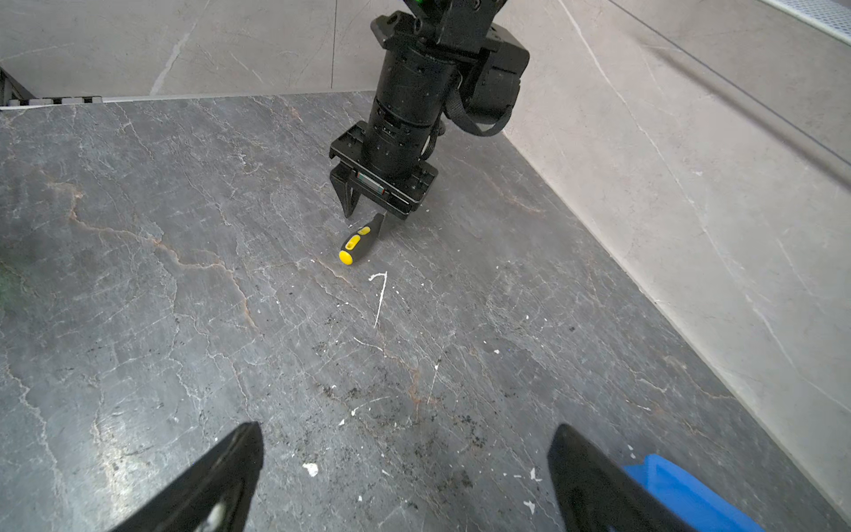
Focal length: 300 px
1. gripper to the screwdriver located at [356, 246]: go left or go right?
left
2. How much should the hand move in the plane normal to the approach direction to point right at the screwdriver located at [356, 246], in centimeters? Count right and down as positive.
-6, 5
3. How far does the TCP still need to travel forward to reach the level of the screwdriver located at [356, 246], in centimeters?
26
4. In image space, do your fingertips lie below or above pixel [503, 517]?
above
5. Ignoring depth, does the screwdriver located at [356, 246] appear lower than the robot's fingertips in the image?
no
